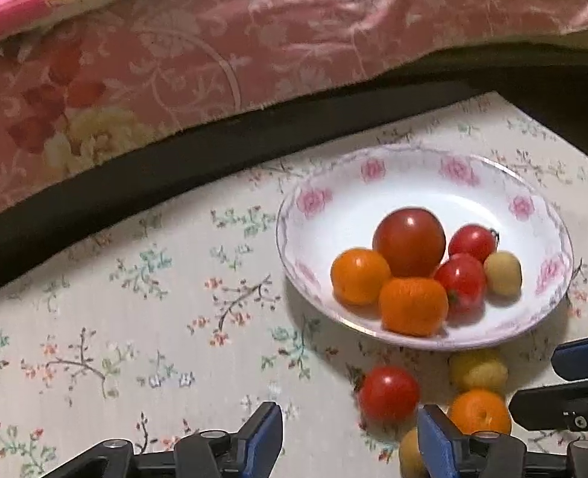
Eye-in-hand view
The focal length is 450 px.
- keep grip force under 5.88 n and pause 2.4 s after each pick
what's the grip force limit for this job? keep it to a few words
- 5.88 n
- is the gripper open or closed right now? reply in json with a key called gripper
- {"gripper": "open"}
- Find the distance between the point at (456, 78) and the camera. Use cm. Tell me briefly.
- Roughly 42 cm.
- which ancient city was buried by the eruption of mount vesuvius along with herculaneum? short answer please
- pompeii
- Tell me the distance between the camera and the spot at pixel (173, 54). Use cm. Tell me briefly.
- 31 cm or so.
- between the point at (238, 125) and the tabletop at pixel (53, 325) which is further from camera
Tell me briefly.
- The point at (238, 125), I'd say.
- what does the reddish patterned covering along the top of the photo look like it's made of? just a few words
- some kind of fabric
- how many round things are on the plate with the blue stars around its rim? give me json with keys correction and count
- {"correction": "the plate's rim has pink flowers, not blue stars", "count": 6}
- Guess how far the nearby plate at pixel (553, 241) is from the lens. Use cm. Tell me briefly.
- I'd say 25 cm.
